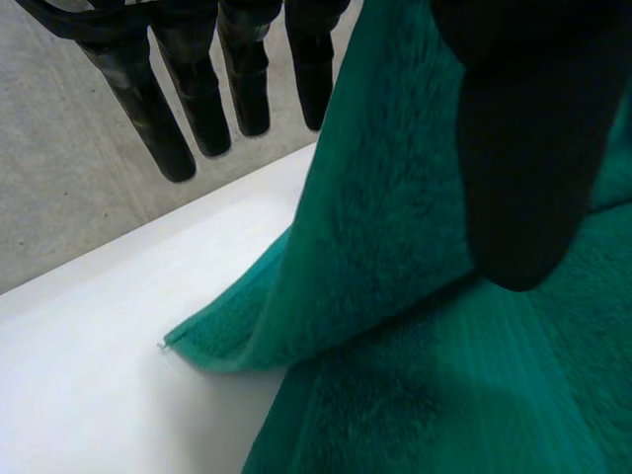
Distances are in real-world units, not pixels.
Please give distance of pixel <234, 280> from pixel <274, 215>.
approximately 4.8 inches
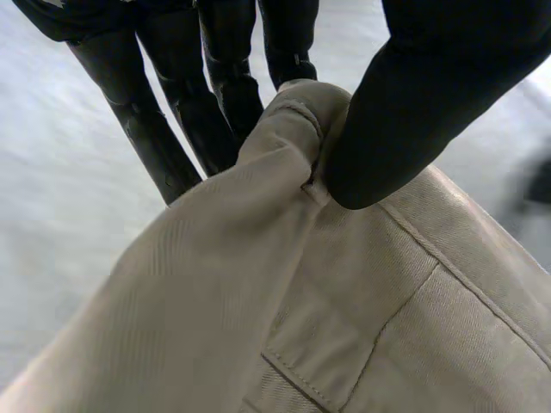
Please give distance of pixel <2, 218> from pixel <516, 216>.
approximately 59.9 inches
